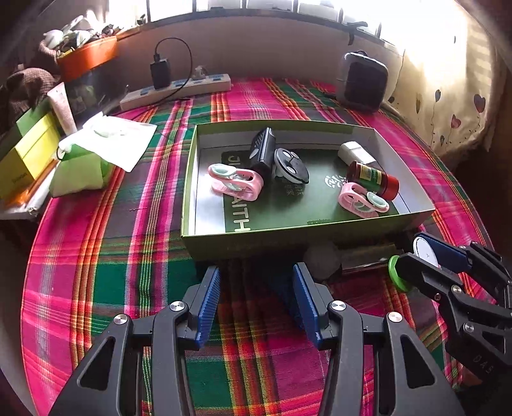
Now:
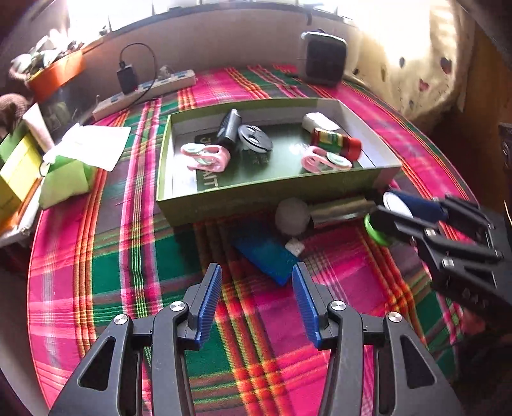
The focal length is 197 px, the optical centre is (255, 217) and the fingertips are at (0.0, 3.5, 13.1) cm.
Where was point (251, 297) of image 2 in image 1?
[265, 339]
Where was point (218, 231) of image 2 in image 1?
[241, 267]
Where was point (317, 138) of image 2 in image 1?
[358, 174]
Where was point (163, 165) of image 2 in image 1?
[189, 185]
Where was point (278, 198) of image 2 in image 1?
[310, 239]
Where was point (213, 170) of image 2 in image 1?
[243, 198]
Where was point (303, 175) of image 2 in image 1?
[339, 216]
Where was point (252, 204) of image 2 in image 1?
[282, 243]
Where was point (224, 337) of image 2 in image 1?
[230, 376]
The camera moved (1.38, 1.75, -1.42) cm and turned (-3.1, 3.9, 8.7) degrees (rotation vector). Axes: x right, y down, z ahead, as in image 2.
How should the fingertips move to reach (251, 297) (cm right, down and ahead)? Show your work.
Same point in image 1: (265, 339)
Lens distortion: too large to triangulate
Depth by eye ~ 13.4 cm
Right of the camera ~ -0.3 cm
Down from the camera ~ 5.7 cm
Offset = (right, down, depth) - fingertips = (-0.3, 5.7, 13.4) - (0.0, 3.5, 13.1) = (-0.3, 2.2, 0.3) cm
Would closing now pinch that exact spot? no
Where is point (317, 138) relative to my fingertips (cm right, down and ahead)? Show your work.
Same point in image 1: (358, 174)
Lens distortion: too large to triangulate
Depth by eye ~ 19.0 cm
Right of the camera ~ 6.6 cm
Down from the camera ~ -8.4 cm
Offset = (right, down, depth) - fingertips = (6.6, -8.4, 19.0) - (0.0, 3.5, 13.1) = (6.6, -11.9, 5.9) cm
Would closing now pinch that exact spot? no
